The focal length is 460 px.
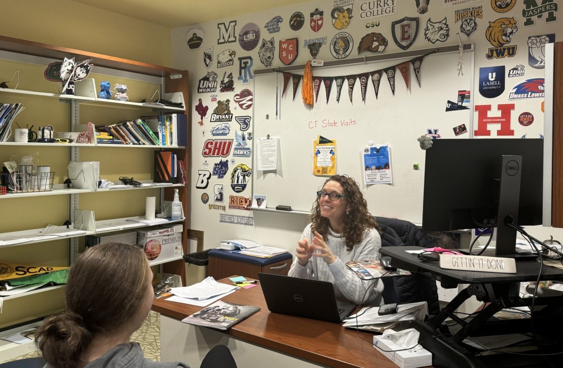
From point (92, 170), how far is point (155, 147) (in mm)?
657

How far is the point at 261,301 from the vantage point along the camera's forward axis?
208 cm

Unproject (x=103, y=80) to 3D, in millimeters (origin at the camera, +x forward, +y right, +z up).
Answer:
(4152, -1617, 944)

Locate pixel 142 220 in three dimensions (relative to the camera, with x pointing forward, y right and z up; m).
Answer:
(4.25, -1.29, -0.34)

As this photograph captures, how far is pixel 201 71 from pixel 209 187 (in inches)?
45.6

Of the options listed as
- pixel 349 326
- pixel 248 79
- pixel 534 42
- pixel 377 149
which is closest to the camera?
pixel 349 326

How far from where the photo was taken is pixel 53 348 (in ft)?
3.63

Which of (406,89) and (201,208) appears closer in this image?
(406,89)

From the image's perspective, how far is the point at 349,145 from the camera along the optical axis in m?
3.60

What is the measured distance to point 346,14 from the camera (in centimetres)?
361

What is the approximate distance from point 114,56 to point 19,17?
33.7 inches

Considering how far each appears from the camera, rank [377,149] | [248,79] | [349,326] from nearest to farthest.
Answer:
[349,326] → [377,149] → [248,79]

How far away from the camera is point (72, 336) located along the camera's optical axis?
3.61 feet

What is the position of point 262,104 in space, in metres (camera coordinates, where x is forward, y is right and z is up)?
(4.07, -0.16, 0.70)

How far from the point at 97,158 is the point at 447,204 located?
3.40 meters

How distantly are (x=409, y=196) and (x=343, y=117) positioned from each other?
817 mm

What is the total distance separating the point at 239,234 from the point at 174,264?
0.85m

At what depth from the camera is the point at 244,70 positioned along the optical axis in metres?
4.20

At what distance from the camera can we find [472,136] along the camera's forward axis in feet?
10.1

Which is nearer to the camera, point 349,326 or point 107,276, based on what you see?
point 107,276

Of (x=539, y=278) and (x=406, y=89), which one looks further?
(x=406, y=89)

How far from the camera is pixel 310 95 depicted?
148 inches

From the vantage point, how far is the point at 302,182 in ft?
12.6
